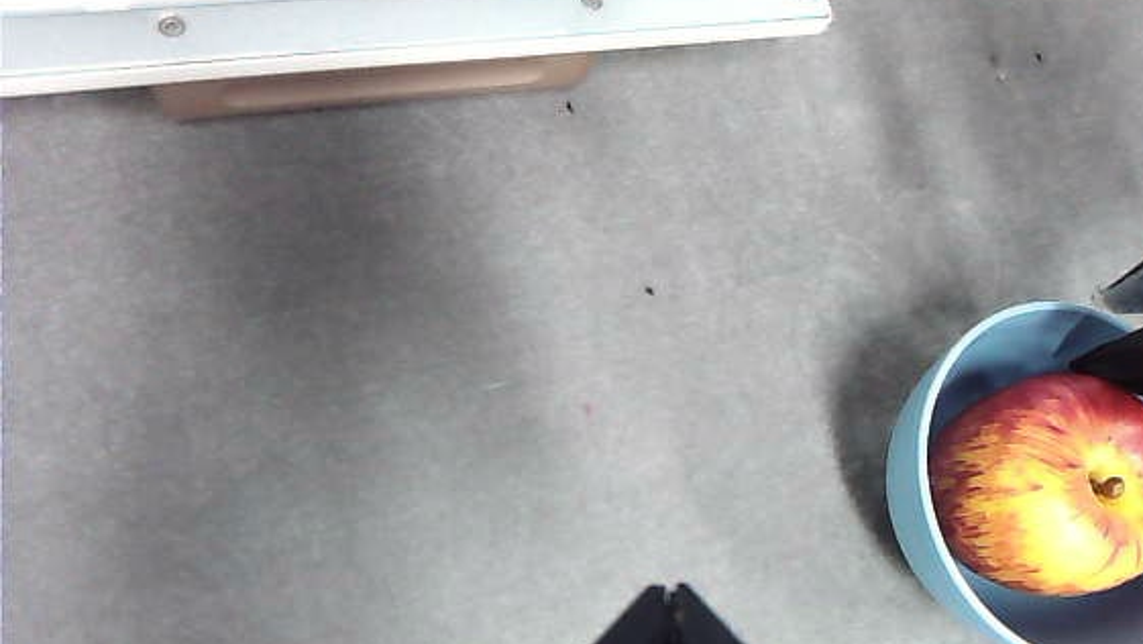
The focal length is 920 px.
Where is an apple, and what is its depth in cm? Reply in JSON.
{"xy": [1056, 471], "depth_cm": 28.6}
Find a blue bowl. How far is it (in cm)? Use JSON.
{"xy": [1115, 630], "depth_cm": 31.2}
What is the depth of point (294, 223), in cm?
29.6
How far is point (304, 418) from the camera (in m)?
0.28
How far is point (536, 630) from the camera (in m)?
0.29
